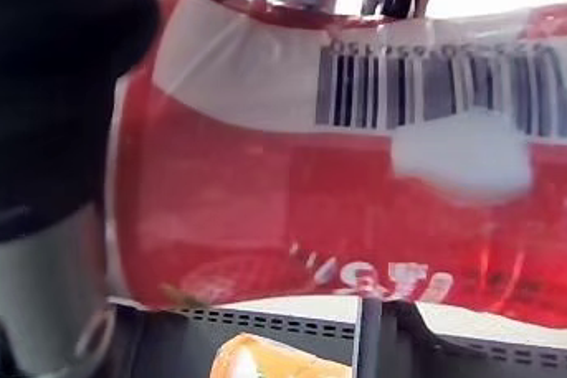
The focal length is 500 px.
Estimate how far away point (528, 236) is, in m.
0.079
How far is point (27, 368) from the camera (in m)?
0.075
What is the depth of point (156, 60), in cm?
8.7
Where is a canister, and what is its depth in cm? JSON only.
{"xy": [402, 187], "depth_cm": 8.3}
